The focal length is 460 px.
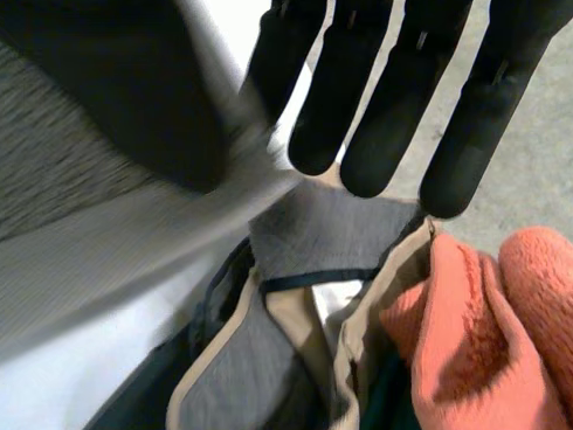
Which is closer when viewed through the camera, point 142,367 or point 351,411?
point 351,411

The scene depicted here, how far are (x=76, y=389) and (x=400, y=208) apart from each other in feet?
0.553

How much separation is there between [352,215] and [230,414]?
0.101 m

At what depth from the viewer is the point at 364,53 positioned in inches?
5.21

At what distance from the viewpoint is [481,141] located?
0.385ft

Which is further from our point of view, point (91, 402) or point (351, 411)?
point (91, 402)

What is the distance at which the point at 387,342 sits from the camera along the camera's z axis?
0.169m

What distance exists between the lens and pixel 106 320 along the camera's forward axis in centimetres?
17.8

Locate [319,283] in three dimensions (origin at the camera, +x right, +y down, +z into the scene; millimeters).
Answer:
(13, 26, 178)

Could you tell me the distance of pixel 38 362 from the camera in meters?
0.150

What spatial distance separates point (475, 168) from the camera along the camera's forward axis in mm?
119

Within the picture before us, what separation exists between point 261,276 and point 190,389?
0.191 ft

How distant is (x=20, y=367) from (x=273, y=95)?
11.5cm

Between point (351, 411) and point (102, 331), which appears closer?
point (351, 411)

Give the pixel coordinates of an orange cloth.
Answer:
[539,345]

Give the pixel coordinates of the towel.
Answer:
[12,192]

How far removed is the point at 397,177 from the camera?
21.58 inches

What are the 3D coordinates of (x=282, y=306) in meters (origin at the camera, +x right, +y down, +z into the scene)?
(-0.001, 0.034, 0.173)

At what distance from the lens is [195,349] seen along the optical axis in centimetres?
16.2
